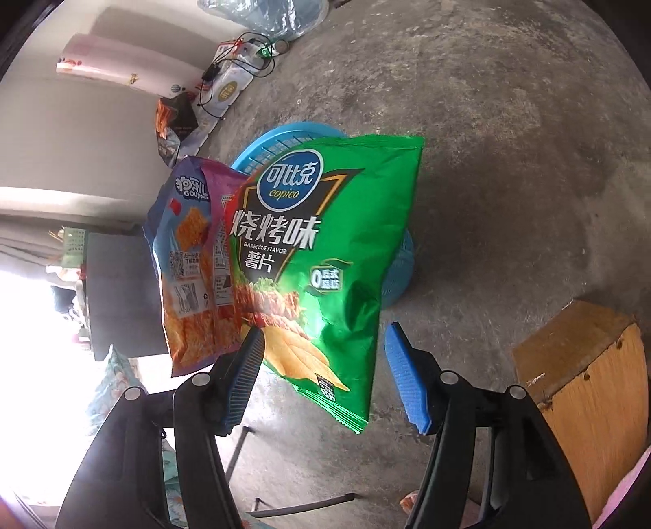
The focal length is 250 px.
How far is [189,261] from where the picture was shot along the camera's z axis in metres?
0.19

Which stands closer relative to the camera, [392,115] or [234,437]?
[392,115]

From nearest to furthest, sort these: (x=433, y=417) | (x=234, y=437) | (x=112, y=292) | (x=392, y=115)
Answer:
(x=433, y=417) → (x=392, y=115) → (x=234, y=437) → (x=112, y=292)

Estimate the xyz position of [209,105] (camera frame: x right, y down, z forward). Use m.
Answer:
(-0.397, -0.572, 0.681)

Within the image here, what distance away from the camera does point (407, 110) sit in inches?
14.11

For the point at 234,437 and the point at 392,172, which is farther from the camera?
the point at 234,437

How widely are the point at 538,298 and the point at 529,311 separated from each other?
0.073 ft

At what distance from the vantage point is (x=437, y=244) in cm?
33.7

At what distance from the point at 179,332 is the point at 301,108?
55.2 cm

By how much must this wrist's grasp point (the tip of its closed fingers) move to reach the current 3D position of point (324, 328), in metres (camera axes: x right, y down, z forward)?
(-0.001, -0.004, 0.005)

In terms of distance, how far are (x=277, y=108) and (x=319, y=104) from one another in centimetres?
15.5

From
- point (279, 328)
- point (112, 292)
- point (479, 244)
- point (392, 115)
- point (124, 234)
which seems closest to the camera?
point (279, 328)

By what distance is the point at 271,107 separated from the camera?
1.904 feet

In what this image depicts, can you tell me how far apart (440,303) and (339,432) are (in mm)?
324

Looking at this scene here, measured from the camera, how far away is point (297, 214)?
15.7cm

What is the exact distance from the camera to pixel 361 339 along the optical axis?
0.13 meters

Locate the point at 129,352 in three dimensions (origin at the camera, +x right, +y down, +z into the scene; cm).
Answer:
(-82.8, 36.1, 79.9)

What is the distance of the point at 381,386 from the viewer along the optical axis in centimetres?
38.2

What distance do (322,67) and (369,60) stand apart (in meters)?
0.14

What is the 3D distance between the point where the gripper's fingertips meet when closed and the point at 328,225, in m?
0.06

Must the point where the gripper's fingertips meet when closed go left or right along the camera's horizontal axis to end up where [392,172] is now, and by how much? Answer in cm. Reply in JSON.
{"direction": "right", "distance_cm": 3.9}

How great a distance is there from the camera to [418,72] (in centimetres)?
33.7

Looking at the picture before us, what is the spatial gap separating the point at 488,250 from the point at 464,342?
133 mm

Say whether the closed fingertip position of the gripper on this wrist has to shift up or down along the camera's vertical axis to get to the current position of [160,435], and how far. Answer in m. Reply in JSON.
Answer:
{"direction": "down", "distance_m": 0.019}

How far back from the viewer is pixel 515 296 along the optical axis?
26.4 centimetres

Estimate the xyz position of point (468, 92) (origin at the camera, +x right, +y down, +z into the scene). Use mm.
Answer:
(241, -290, 288)

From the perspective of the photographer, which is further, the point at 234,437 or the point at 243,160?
the point at 234,437
